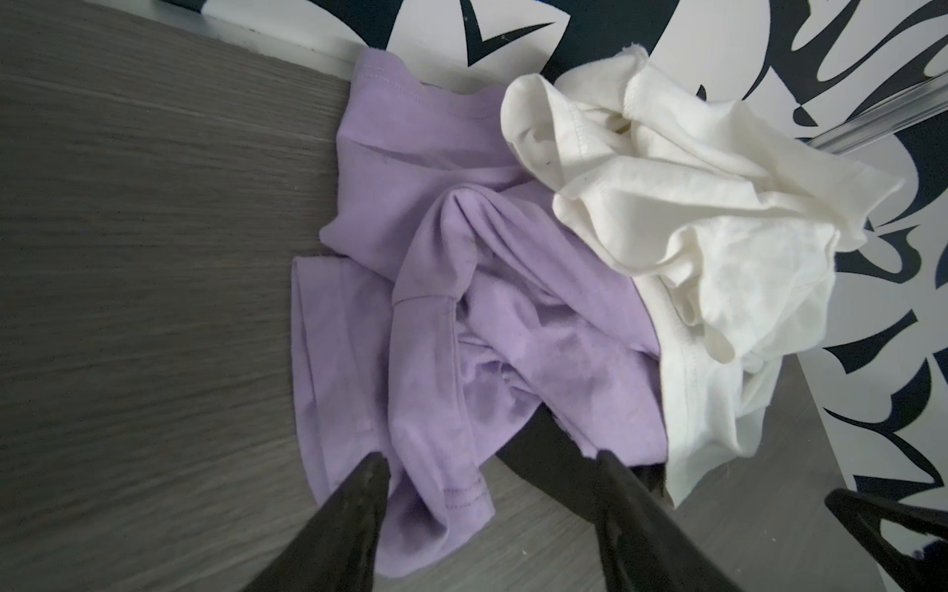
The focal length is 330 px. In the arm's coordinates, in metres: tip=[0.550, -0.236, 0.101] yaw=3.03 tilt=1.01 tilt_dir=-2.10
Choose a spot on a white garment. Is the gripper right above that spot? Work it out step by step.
White garment: pixel (692, 205)
Going straight down, the gripper lands at: (410, 465)
Offset right in the image: about 0.110 m
Offset up in the image: about 0.112 m
Image right, in the arm's axes = (cos(yaw), sin(yaw)) = (cos(3.03), sin(3.03)) = (-0.994, 0.111)
Image up, in the arm's axes = (-sin(yaw), cos(yaw)) = (-0.111, -0.994)
Move = offset right * image right + offset up * image up = 0.110 * (-0.994, 0.111) + 0.112 * (-0.111, -0.994) = (-0.122, -0.099) m
New position = tip + move = (0.550, -0.236) + (-0.122, -0.099) = (0.428, -0.335) m
Length of the move = sqrt((-0.122)^2 + (-0.099)^2) = 0.157 m
Lined up (within 0.02 m)? 0.157 >= 0.02, so no
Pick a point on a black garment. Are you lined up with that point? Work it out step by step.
Black garment: pixel (548, 450)
Going straight down, the gripper lands at: (410, 465)
Offset right in the image: about 0.079 m
Offset up in the image: about 0.004 m
Image right, in the arm's axes = (cos(yaw), sin(yaw)) = (cos(3.03), sin(3.03)) = (-0.994, 0.111)
Image up, in the arm's axes = (-sin(yaw), cos(yaw)) = (-0.111, -0.994)
Move = offset right * image right + offset up * image up = 0.079 * (-0.994, 0.111) + 0.004 * (-0.111, -0.994) = (-0.079, 0.005) m
New position = tip + move = (0.550, -0.236) + (-0.079, 0.005) = (0.471, -0.231) m
Length of the move = sqrt((-0.079)^2 + 0.005^2) = 0.079 m
Lined up (within 0.02 m)? 0.079 >= 0.02, so no
